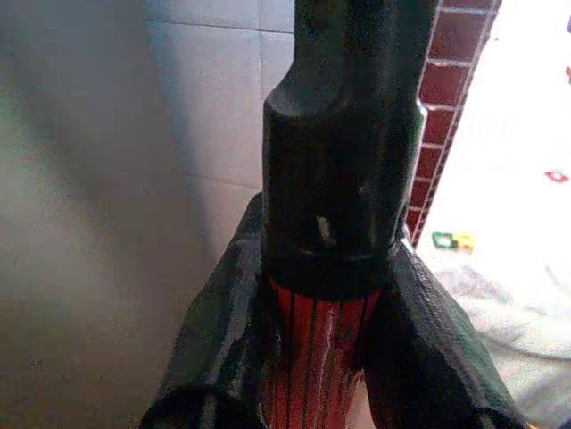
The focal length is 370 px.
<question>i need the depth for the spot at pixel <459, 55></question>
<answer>Approximately 0.371 metres</answer>
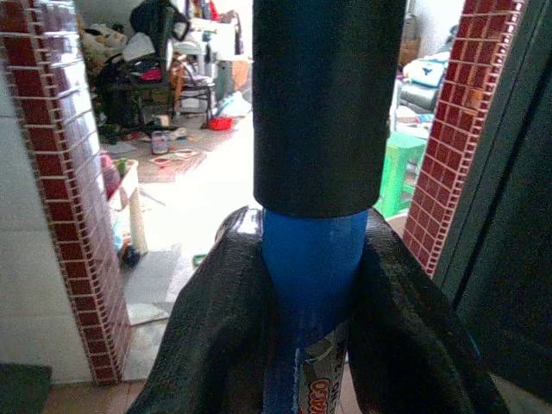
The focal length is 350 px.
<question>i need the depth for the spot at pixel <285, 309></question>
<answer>Approximately 0.070 metres</answer>
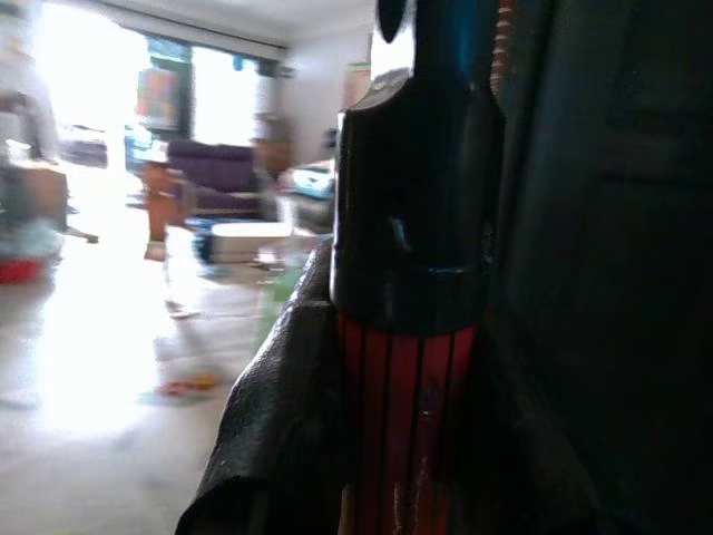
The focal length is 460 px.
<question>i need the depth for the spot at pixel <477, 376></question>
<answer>Approximately 0.066 metres</answer>
